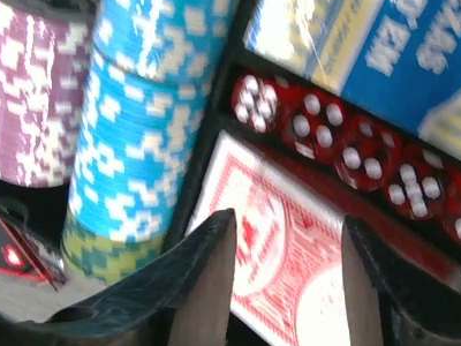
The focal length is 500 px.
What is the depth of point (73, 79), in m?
0.168
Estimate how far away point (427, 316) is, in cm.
7.2
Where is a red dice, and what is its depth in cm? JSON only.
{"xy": [416, 189], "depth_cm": 14.9}
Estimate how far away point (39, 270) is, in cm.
26.8
